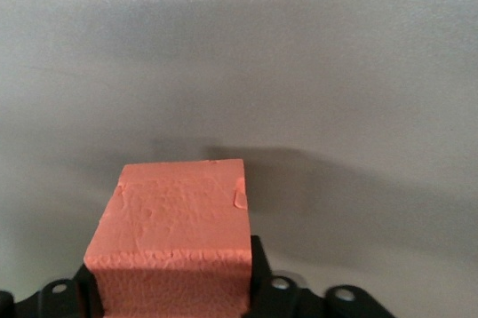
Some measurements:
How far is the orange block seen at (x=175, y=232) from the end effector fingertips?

Looks like 41 mm.

